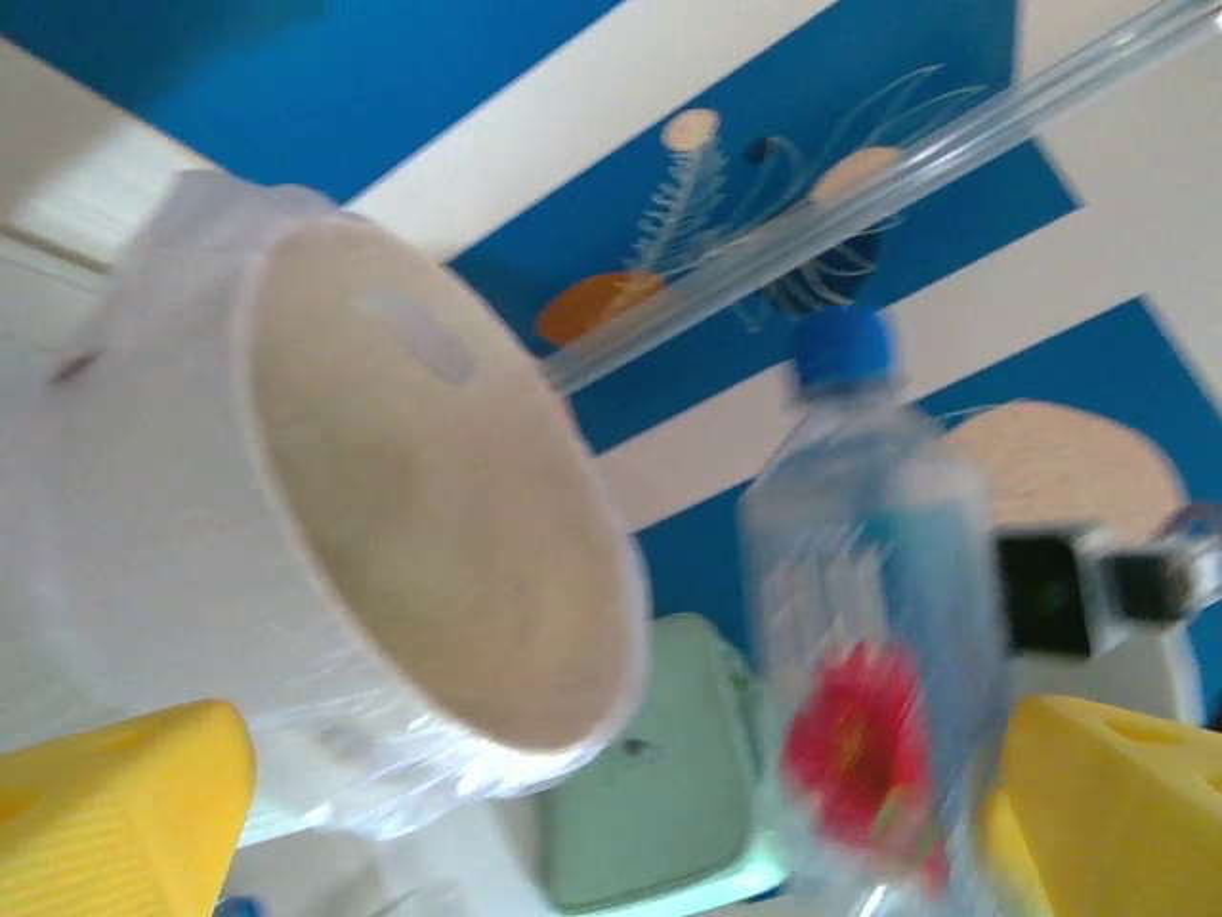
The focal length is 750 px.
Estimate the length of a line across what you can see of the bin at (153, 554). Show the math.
Real size ≈ 26.0 cm
Edges: (90, 314), (577, 767)
Size in the image = sqrt((577 - 90)^2 + (767 - 314)^2) = 665 px
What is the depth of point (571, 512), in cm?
45.6
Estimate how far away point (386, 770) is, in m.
0.252
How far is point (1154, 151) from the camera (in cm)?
74.8
